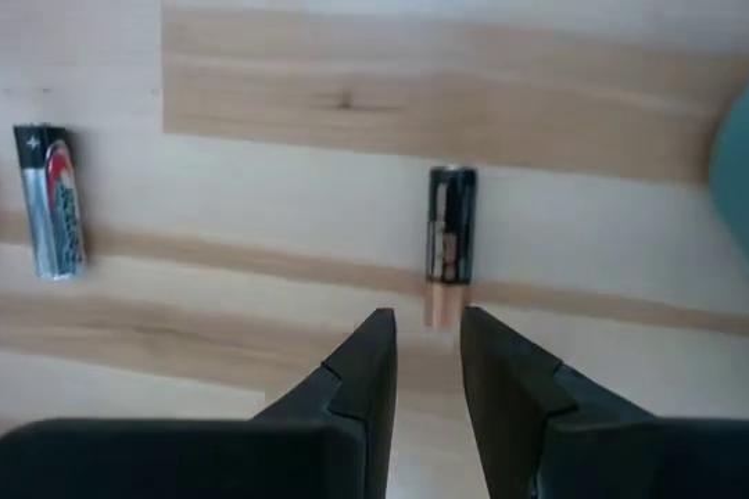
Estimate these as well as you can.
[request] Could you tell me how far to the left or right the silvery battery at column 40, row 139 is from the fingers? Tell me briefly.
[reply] Best guess: 117 millimetres left.
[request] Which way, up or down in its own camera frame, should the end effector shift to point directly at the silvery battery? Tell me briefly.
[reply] Up, in the camera frame.
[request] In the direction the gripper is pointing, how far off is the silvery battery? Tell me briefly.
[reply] 47 millimetres in the pointing direction.
